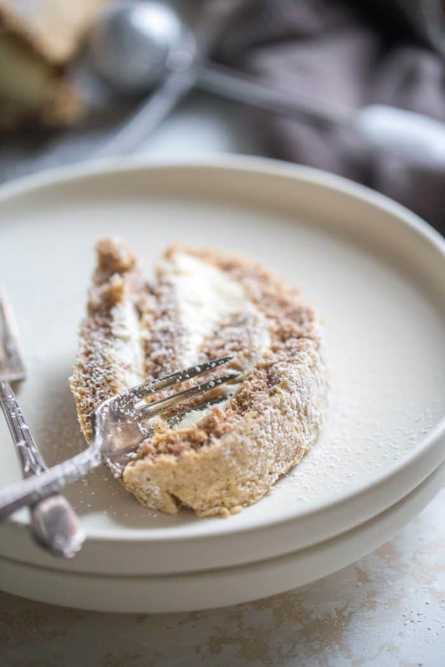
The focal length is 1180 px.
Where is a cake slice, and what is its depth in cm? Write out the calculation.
Pixel: (192, 335)
Edge pixels: (115, 239), (269, 488)
Apparent size = sqrt((269 - 115)^2 + (488 - 239)^2) = 293 px
Actual size: about 9.4 cm
Distance from the camera = focal length * actual size / apparent size = 1180 * 9.4 / 293 = 37.9 cm
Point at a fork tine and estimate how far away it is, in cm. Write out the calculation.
Pixel: (175, 378)
Edge pixels: (130, 394), (231, 357)
Apparent size = sqrt((231 - 130)^2 + (394 - 357)^2) = 108 px
Actual size: about 3.3 cm
Distance from the camera = focal length * actual size / apparent size = 1180 * 3.3 / 108 = 36.1 cm
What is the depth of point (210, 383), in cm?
36.1
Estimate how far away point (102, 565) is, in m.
0.323
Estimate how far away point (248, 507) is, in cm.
34.3
